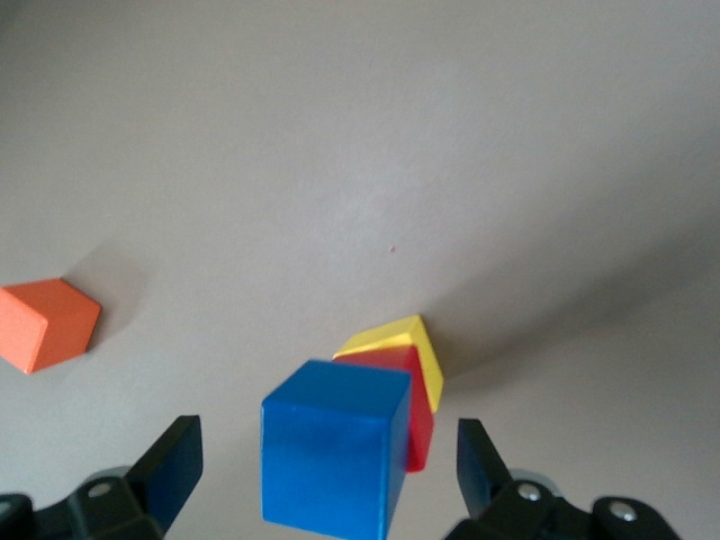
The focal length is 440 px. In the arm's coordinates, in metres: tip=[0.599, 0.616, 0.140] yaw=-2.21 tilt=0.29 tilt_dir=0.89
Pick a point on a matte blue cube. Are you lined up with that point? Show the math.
Matte blue cube: at (334, 455)
Where the gripper would land: (334, 430)
Error right in the image ≈ 0.005 m
Error up in the image ≈ -0.001 m
Image right, in the arm's axes = (cos(yaw), sin(yaw)) = (cos(-2.21), sin(-2.21)) = (-0.597, -0.803)
Image up, in the arm's axes = (-sin(yaw), cos(yaw)) = (0.803, -0.597)
Move = error right · image right + error up · image up = 0.005 · (-0.597, -0.803) + (-0.001) · (0.803, -0.597) = (-0.004, -0.003) m
New position = tip + move = (0.599, 0.616) + (-0.004, -0.003) = (0.595, 0.613) m
Length of the move = √((-0.004)² + (-0.003)²) = 0.005 m
Lined up (within 0.02 m)? 0.005 < 0.02, so yes
